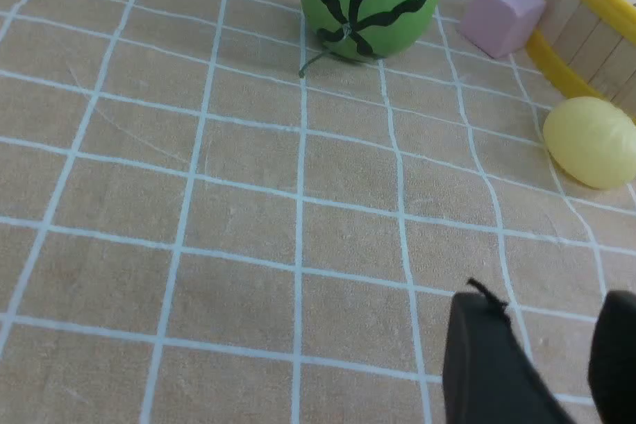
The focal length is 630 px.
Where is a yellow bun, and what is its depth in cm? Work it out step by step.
Pixel: (591, 133)
Opposite edges: (572, 175), (616, 107)
Span in pixels = √((616 - 572)² + (175 - 107)²) = 81 px
True span ≈ 4.4 cm
Depth = focal length × true span / span in pixels = 630 × 4.4 / 81 = 34.2 cm
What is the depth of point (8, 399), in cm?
18.2
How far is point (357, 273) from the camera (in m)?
0.251
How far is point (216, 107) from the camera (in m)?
0.295
